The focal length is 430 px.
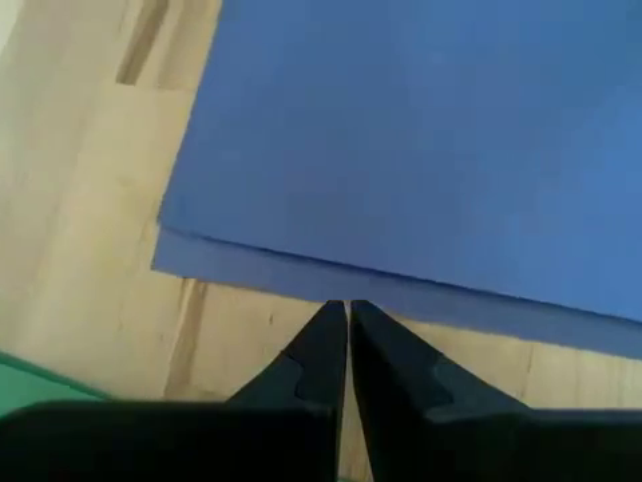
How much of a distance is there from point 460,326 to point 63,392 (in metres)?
0.099

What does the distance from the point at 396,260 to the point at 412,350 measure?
0.034m

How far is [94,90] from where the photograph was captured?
0.124 m

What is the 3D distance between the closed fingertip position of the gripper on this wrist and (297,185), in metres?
0.037

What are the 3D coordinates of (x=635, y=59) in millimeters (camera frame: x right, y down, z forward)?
(82, -47, 115)

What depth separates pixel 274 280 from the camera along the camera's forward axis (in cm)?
10.8

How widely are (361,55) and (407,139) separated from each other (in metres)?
0.028

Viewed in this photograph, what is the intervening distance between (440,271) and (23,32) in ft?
0.468

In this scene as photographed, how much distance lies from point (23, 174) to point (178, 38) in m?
0.059

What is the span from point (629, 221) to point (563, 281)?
0.071 ft

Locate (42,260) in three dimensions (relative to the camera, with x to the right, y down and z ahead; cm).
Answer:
(-7.5, 0.5, 11.3)

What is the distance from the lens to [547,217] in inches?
4.17

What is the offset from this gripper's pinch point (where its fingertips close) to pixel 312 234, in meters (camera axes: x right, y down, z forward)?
(-0.009, -0.022, 0.000)

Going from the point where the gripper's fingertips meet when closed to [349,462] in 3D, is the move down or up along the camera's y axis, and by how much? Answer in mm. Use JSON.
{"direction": "down", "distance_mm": 30}

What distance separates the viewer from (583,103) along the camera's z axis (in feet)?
0.370

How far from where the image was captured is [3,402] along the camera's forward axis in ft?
0.346

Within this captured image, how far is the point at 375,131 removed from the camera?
11.4 cm

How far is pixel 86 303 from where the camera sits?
0.361 ft

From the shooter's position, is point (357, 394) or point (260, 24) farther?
point (260, 24)

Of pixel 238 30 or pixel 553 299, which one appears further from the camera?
pixel 238 30

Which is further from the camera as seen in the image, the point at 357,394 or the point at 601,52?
the point at 601,52

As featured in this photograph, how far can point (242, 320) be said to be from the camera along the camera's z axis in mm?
106

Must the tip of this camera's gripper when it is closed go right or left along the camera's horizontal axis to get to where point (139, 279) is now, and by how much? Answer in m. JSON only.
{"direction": "left", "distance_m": 0.054}

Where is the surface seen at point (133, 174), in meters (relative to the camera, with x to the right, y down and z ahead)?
(-0.052, -0.018, 0.117)

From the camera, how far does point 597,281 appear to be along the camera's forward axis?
10.2 centimetres
